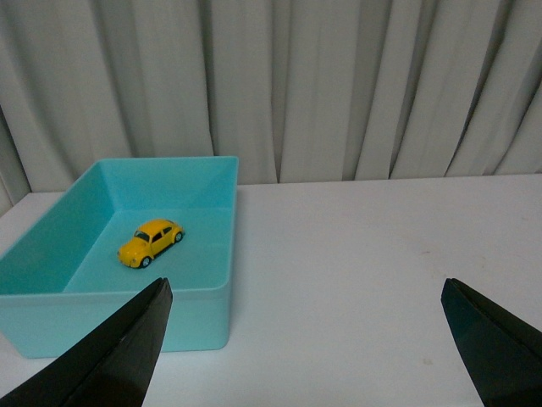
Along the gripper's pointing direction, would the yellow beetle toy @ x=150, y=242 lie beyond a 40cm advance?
no
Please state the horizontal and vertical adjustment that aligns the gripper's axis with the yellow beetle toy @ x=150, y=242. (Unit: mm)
171 to the left, 198 down
